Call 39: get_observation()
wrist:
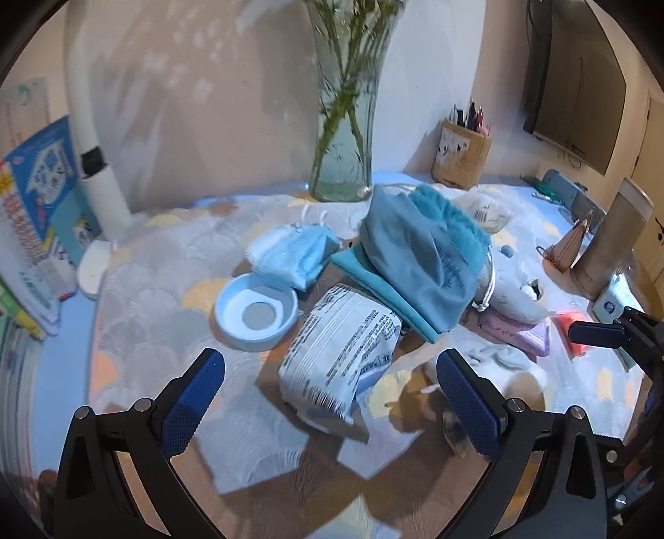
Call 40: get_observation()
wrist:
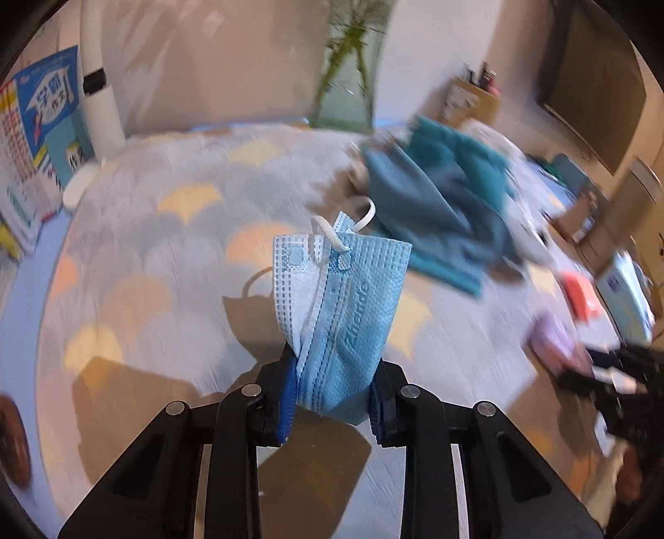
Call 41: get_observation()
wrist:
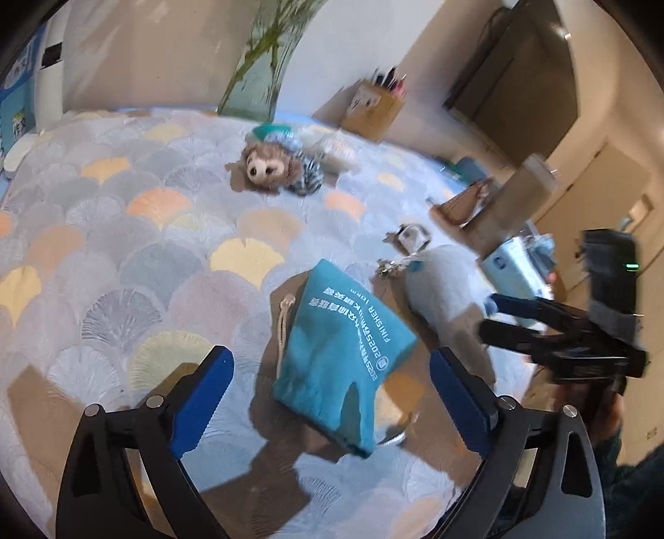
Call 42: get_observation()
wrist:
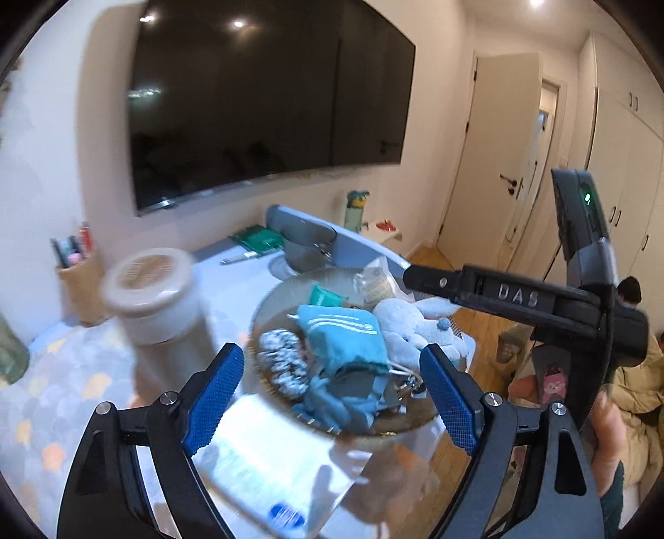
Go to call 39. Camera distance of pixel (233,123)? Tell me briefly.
Roughly 28.3 cm from the viewpoint.
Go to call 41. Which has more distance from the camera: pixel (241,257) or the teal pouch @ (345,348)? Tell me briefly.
Pixel (241,257) is the more distant one.
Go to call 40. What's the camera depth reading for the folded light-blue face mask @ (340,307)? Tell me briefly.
Estimated at 9.3 cm.
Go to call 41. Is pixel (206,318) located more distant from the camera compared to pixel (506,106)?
Nope
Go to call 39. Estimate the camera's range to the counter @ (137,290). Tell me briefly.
The camera is 20.2 cm from the counter @ (137,290).
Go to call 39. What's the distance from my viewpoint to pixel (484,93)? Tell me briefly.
Around 33.7 cm.
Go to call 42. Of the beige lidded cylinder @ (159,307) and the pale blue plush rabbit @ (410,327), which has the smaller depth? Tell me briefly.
The beige lidded cylinder, by the look of it.
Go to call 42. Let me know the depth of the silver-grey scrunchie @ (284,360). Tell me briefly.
Maybe 23.5 cm.
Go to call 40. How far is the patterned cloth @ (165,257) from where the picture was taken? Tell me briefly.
Estimated at 15.1 cm.
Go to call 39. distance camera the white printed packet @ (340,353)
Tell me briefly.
Depth: 13.8 cm.
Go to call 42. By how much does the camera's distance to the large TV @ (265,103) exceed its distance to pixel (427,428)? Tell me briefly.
It's 13.2 cm farther away.
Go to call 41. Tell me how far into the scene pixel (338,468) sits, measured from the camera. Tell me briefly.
About 11.9 cm.
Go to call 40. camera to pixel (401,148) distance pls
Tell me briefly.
That's 16.4 cm.
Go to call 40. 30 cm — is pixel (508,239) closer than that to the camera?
Yep
